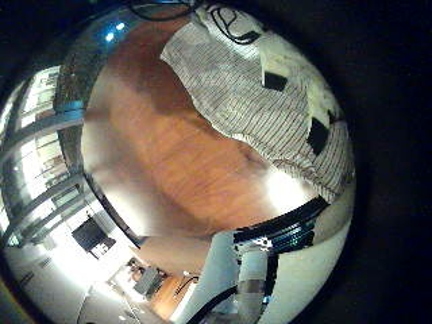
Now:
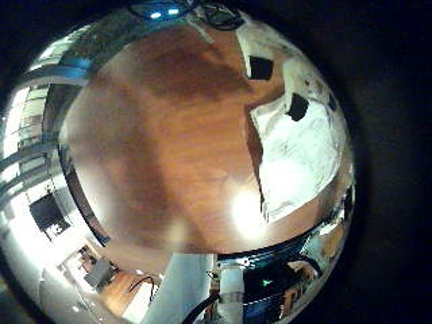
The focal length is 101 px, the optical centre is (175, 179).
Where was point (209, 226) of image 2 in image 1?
[190, 199]
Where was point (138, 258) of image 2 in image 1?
[181, 259]
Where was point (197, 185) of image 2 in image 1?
[162, 165]
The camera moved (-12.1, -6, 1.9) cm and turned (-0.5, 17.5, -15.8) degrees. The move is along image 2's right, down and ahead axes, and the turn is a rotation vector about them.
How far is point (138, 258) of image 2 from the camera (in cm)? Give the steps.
Same point in image 1: (181, 259)
Lens distortion: too large to triangulate
Depth by eye ≈ 197.0 cm
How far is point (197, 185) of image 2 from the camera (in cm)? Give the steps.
Same point in image 1: (162, 165)
Lens distortion: small
Without the rotation = (162, 165) rotated by (0.5, -17.5, 15.8) degrees = (134, 155)
Shift in x = 134 - 197 = -63 px
Pixels from centre = 134 - 175 = -41 px
Depth = (focal length × move right - pixels from centre × move ahead) / shift = (101 × (-12.1) - (-41) × 1.9) / (-63) = (-1222.1 - (-77.9)) / (-63) = -1144.2 / (-63) = 18.2 cm
